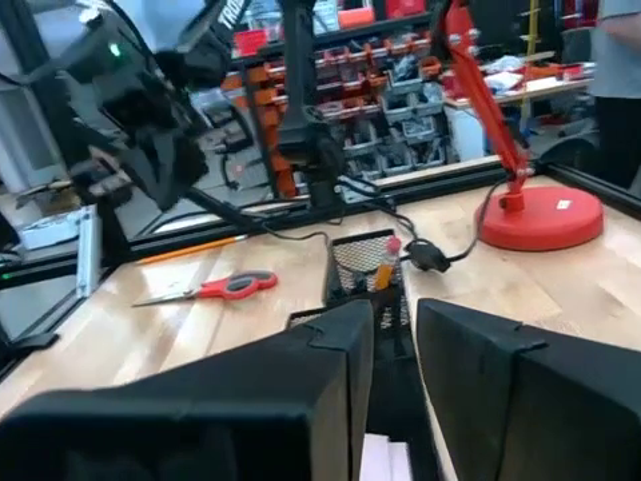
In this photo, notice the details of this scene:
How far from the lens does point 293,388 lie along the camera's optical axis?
0.043 m

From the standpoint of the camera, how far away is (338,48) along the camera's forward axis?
211.5 centimetres

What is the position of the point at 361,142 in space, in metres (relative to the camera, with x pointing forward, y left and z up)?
(2.244, -0.215, 0.510)

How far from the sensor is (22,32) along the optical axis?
0.625 meters

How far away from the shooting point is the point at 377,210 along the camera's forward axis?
0.708 m

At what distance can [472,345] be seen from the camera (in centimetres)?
7.0

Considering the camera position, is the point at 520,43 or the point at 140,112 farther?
the point at 520,43

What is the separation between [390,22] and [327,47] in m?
0.323

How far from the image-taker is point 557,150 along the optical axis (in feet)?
2.217

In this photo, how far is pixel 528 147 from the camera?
0.493m

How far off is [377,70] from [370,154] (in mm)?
413

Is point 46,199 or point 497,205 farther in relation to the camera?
point 46,199

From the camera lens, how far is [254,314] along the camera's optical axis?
0.487 metres

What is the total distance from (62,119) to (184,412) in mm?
752

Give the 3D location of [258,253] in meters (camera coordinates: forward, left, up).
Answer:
(0.657, 0.092, -0.019)

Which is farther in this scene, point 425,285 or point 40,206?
point 40,206

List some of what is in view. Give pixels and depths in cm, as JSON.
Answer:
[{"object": "scissors", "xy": [222, 283], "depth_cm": 55.7}]

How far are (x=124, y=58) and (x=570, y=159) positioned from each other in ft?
2.152
